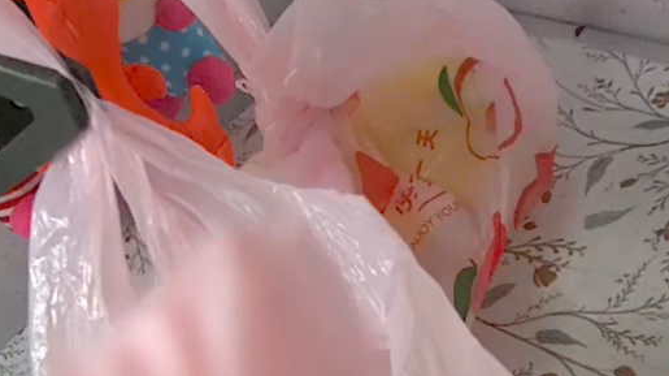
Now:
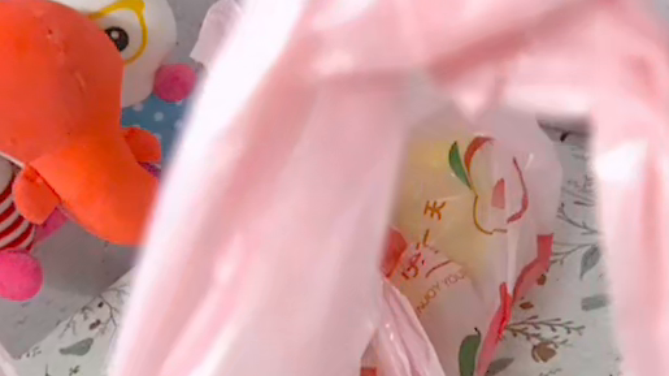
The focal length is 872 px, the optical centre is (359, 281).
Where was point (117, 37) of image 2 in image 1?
out of view
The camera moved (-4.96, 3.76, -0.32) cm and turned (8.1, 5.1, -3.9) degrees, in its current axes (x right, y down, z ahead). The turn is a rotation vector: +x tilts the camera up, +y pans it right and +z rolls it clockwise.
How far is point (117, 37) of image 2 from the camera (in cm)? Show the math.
Match in image 1: out of view, so can't triangulate
Estimated depth ≈ 67.7 cm
